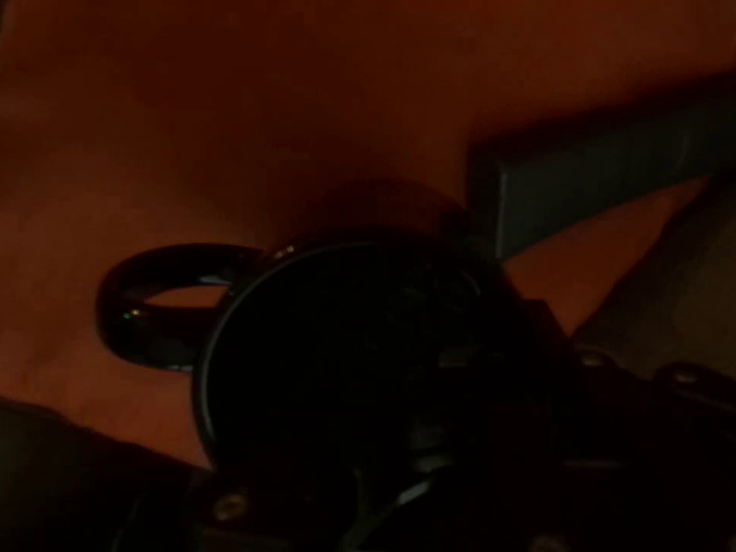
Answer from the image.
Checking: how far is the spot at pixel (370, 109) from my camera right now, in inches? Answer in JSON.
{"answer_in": 9.2}

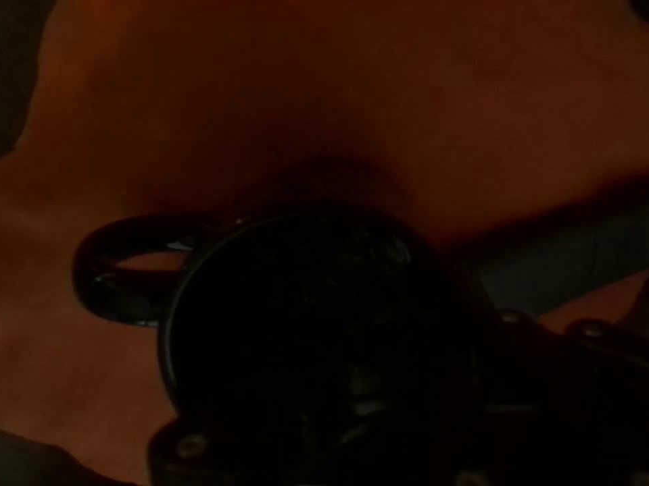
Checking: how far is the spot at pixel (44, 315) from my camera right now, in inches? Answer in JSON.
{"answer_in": 8.9}

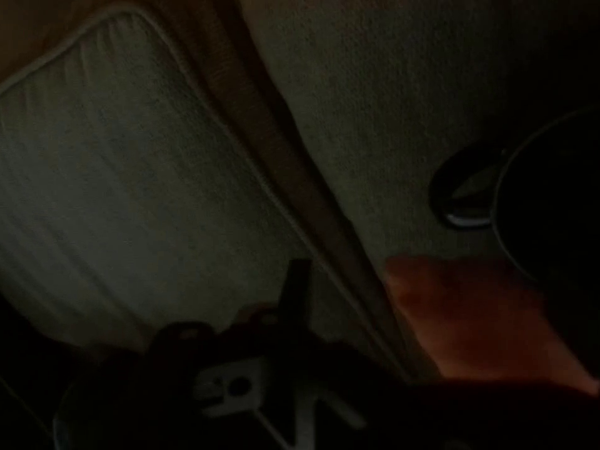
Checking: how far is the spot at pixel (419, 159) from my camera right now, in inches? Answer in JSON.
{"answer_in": 10.5}

